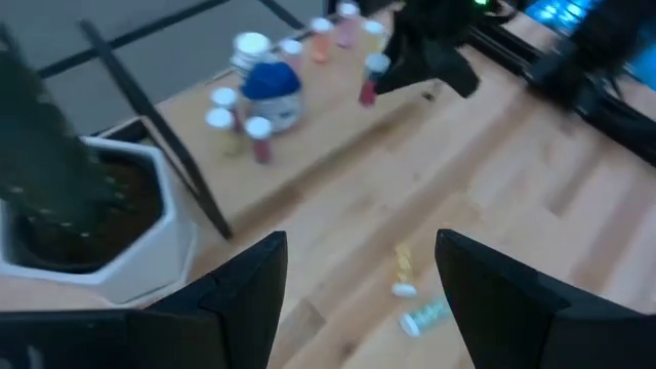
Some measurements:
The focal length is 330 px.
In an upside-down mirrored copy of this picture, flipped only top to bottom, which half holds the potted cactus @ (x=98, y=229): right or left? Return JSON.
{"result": "left"}
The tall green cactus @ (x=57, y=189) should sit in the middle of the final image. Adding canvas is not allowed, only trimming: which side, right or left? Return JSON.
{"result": "right"}
